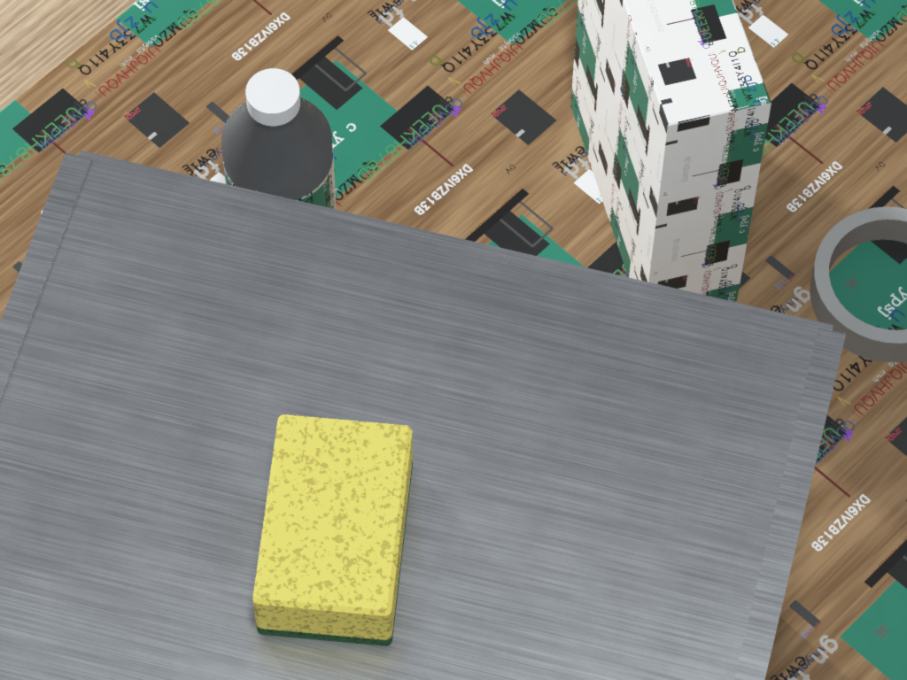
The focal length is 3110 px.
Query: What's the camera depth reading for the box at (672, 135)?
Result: Around 1.68 meters
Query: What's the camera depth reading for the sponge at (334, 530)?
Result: Around 1.39 meters
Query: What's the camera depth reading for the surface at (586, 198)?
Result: Around 1.90 meters
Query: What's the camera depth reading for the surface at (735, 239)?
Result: Around 1.80 meters
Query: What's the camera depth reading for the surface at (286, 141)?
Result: Around 1.75 meters
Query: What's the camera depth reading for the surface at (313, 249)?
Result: Around 1.50 meters
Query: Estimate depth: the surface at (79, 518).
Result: Around 1.43 meters
